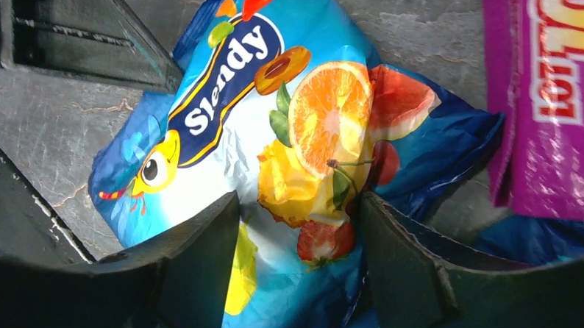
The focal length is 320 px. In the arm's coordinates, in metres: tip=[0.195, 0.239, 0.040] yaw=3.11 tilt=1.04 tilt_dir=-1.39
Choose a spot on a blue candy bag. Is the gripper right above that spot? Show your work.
Blue candy bag: at (296, 124)
Where the gripper would land: (298, 197)
Offset right in the picture ≈ 0.007 m
Offset up in the picture ≈ 0.030 m
Picture right, in the arm's axes = (cos(yaw), sin(yaw)) = (cos(3.11), sin(3.11)) = (-1.000, 0.032)
Picture up, in the arm's axes = (-sin(yaw), cos(yaw)) = (-0.032, -1.000)
Move = offset right * picture right + offset up * picture up = 0.007 * (-1.000, 0.032) + 0.030 * (-0.032, -1.000) = (-0.008, -0.030) m
Target = tip + move = (0.195, 0.239) + (-0.008, -0.030) = (0.187, 0.209) m
Length of the move = sqrt((-0.008)^2 + (-0.030)^2) = 0.031 m
Lined up (within 0.02 m)? 0.031 >= 0.02, so no
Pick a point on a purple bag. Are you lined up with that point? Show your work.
Purple bag: at (549, 20)
Where the gripper would land: (298, 197)
Offset right in the picture ≈ 0.097 m
Offset up in the picture ≈ 0.058 m
Picture right, in the arm's axes = (cos(yaw), sin(yaw)) = (cos(3.11), sin(3.11)) = (-1.000, 0.032)
Picture up, in the arm's axes = (-sin(yaw), cos(yaw)) = (-0.032, -1.000)
Move = offset right * picture right + offset up * picture up = 0.097 * (-1.000, 0.032) + 0.058 * (-0.032, -1.000) = (-0.099, -0.055) m
Target = tip + move = (0.195, 0.239) + (-0.099, -0.055) = (0.096, 0.184) m
Length of the move = sqrt((-0.099)^2 + (-0.055)^2) = 0.113 m
Lined up (within 0.02 m)? 0.113 >= 0.02, so no
